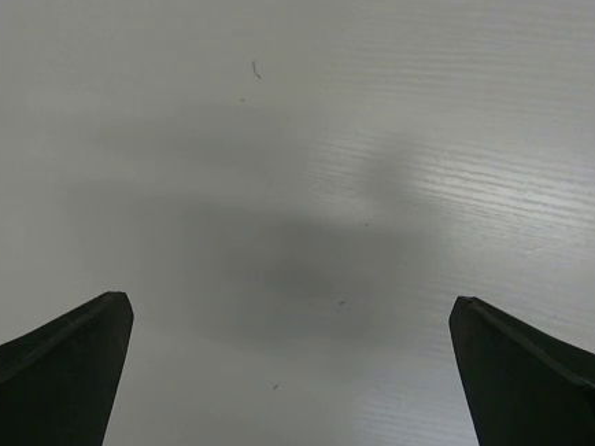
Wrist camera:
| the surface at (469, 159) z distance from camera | 30 cm. |
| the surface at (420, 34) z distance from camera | 30 cm. |
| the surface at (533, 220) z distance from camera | 30 cm. |
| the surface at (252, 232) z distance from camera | 32 cm. |
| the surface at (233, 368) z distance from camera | 33 cm. |
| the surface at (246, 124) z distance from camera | 32 cm. |
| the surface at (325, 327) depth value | 32 cm. |
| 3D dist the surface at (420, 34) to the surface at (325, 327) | 18 cm. |
